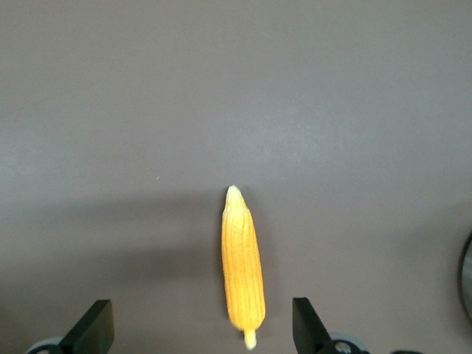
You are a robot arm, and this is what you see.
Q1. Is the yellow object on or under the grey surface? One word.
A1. On

Q2. Say how far the tool tip is from the cob located at column 241, row 265. Give it in cm.
A2. 20.8 centimetres

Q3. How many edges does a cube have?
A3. Twelve edges

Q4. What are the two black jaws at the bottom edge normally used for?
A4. Gripping objects

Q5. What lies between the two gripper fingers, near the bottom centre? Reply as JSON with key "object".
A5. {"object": "corn cob"}

